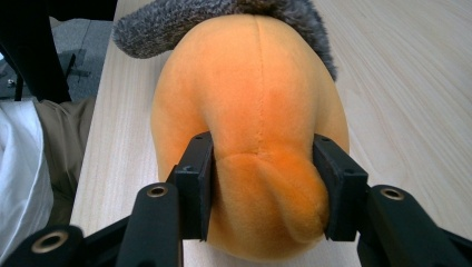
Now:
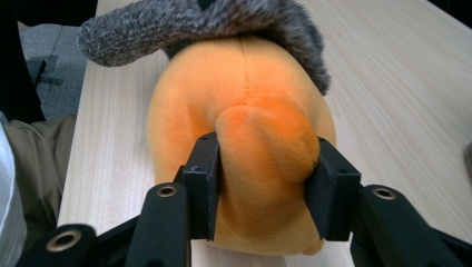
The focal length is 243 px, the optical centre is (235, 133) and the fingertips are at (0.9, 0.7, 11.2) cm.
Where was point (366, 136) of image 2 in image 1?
[388, 114]
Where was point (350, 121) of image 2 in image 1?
[370, 99]
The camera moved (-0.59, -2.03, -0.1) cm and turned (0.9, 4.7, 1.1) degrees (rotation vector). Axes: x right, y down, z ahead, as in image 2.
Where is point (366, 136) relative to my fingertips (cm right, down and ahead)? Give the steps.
In image 1: (388, 114)
Lens distortion: small
Corrected for the turn = (388, 114) rotated by (-0.9, -4.7, -1.1) degrees = (361, 116)
Parallax in y = 116 - 136 = -20 px
Pixels from centre = 116 - 133 = -17 px
Depth = (focal length * move down - pixels from centre * move ahead) / parallax = (243 * (-2.03) - (-17) * (-0.1)) / (-20) = (-493.29 - 1.7) / (-20) = -494.99 / (-20) = 24.7 cm
Right of the camera = (x - centre x) * depth / focal length = (366 - 235) * 24.7 / 243 = 13.3 cm
Down from the camera = (y - centre y) * depth / focal length = (136 - 133) * 24.7 / 243 = 0.3 cm
Offset = (right, down, depth) - fingertips = (13.3, 0.3, 24.7) - (0.9, 0.7, 11.2) = (12.4, -0.4, 13.5) cm
Would closing now pinch that exact spot? no
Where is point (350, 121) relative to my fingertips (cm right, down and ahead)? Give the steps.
In image 1: (370, 99)
Lens distortion: small
Corrected for the turn = (370, 99) rotated by (-0.9, -4.7, -1.1) degrees = (344, 102)
Parallax in y = 102 - 121 = -19 px
Pixels from centre = 102 - 133 = -31 px
Depth = (focal length * move down - pixels from centre * move ahead) / parallax = (243 * (-2.03) - (-31) * (-0.1)) / (-19) = (-493.29 - 3.1) / (-19) = -496.39 / (-19) = 26.1 cm
Right of the camera = (x - centre x) * depth / focal length = (350 - 235) * 26.1 / 243 = 12.4 cm
Down from the camera = (y - centre y) * depth / focal length = (121 - 133) * 26.1 / 243 = -1.3 cm
Offset = (right, down, depth) - fingertips = (12.4, -1.3, 26.1) - (0.9, 0.7, 11.2) = (11.5, -2.0, 14.9) cm
Would closing now pinch that exact spot? no
